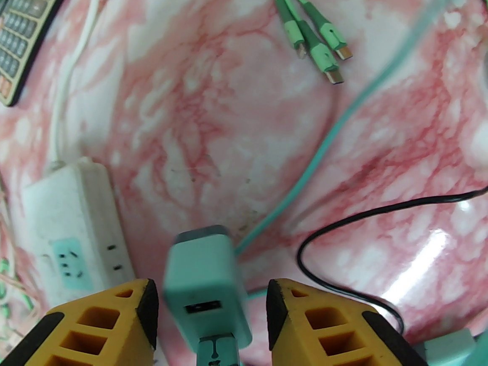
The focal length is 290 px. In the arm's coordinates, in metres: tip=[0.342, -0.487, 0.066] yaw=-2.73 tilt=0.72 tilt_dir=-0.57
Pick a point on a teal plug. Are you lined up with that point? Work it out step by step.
Teal plug: pixel (204, 271)
Going straight down, the gripper lands at: (195, 282)
Error right in the image ≈ 0.005 m
Error up in the image ≈ 0.006 m
Image right, in the arm's axes = (cos(yaw), sin(yaw)) = (cos(-2.73), sin(-2.73)) = (-0.916, -0.400)
Image up, in the arm's axes = (-sin(yaw), cos(yaw)) = (0.400, -0.916)
Move = error right × image right + error up × image up = 0.005 × (-0.916, -0.400) + 0.006 × (0.400, -0.916) = (-0.002, -0.007) m
Target = tip + move = (0.342, -0.487) + (-0.002, -0.007) = (0.340, -0.494) m
Distance to move = √((-0.002)² + (-0.007)²) = 0.007 m
Lined up (within 0.02 m)? 0.007 < 0.02, so yes
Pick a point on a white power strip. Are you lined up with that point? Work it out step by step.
White power strip: pixel (76, 221)
Going straight down, the gripper lands at: (195, 282)
Error right in the image ≈ -0.090 m
Error up in the image ≈ 0.011 m
Image right, in the arm's axes = (cos(yaw), sin(yaw)) = (cos(-2.73), sin(-2.73)) = (-0.916, -0.400)
Image up, in the arm's axes = (-sin(yaw), cos(yaw)) = (0.400, -0.916)
Move = error right × image right + error up × image up = -0.090 × (-0.916, -0.400) + 0.011 × (0.400, -0.916) = (0.087, 0.026) m
Target = tip + move = (0.342, -0.487) + (0.087, 0.026) = (0.429, -0.461) m
Distance to move = √(0.087² + 0.026²) = 0.091 m
Lined up (within 0.02 m)? 0.091 ≥ 0.02, so no
